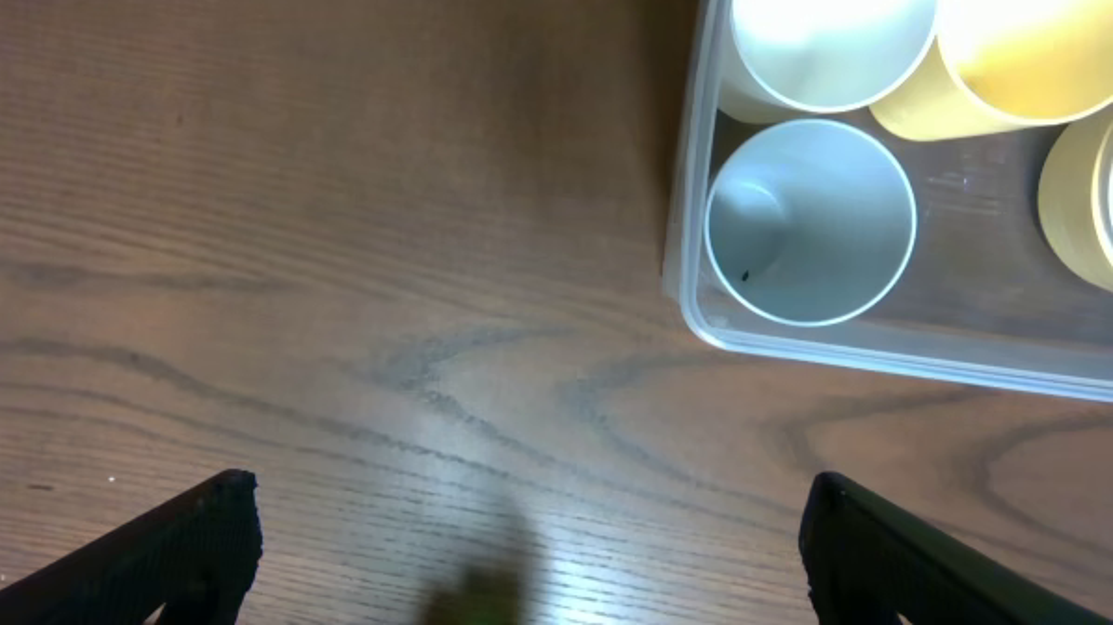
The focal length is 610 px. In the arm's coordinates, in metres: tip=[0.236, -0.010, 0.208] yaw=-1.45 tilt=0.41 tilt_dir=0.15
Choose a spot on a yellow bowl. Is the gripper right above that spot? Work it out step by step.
Yellow bowl: at (1072, 188)
Spot straight below the gripper: (525, 338)
Offset right in the picture ≈ 0.248 m
Offset up in the picture ≈ 0.075 m
Picture right, in the arm's axes = (cos(yaw), sin(yaw)) = (cos(-1.45), sin(-1.45)) = (0.121, -0.993)
Picture up, in the arm's axes = (-sin(yaw), cos(yaw)) = (0.993, 0.121)
Move = offset right · picture right + offset up · picture up = 0.248 · (0.121, -0.993) + 0.075 · (0.993, 0.121) = (0.104, -0.237) m
Goal = tip + move = (0.236, -0.010) + (0.104, -0.237) = (0.340, -0.247) m
Length of the move = √(0.104² + (-0.237)²) = 0.259 m
Lined up (within 0.02 m)? 0.259 ≥ 0.02, so no
